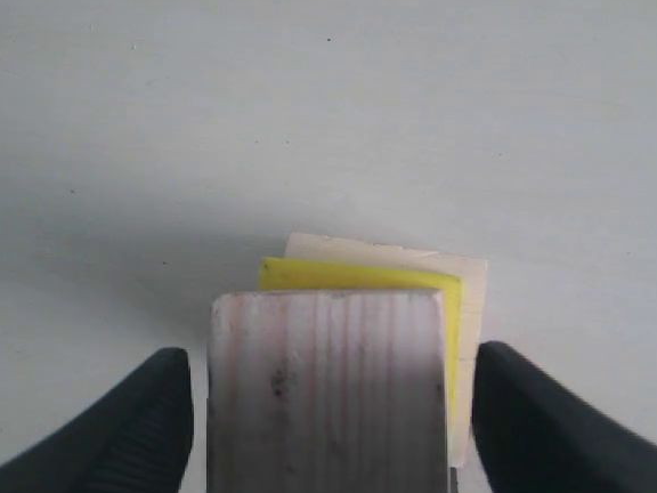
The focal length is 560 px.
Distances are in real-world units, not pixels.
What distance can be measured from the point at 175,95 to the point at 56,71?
0.277 ft

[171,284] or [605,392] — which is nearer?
[605,392]

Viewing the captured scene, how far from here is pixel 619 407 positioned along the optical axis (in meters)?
0.27

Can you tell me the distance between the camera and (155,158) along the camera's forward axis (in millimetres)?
333

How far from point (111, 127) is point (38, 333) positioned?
13.3cm

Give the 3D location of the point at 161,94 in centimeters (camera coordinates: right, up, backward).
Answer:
(-10.0, 9.1, -33.4)

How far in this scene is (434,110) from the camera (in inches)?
11.69

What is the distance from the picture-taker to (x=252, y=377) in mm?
118

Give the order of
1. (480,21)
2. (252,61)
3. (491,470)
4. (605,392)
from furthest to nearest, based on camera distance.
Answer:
(252,61), (480,21), (605,392), (491,470)

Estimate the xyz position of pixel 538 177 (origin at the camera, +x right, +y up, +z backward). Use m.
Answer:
(0.106, 0.035, -0.284)

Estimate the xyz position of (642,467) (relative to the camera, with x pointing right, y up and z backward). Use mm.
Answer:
(40, -28, -73)

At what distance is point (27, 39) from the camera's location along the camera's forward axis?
358mm

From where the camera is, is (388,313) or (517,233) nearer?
(388,313)

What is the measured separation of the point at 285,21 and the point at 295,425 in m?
0.26

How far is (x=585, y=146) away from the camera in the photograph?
0.28 meters

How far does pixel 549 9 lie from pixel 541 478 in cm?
26.4

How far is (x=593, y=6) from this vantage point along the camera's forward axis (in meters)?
0.28

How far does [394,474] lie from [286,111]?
9.47 inches

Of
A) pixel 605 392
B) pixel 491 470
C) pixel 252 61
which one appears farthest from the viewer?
pixel 252 61

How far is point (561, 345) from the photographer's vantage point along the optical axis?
0.912ft

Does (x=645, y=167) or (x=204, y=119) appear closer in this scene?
(x=645, y=167)

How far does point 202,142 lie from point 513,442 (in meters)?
0.27

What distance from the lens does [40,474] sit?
0.07 m
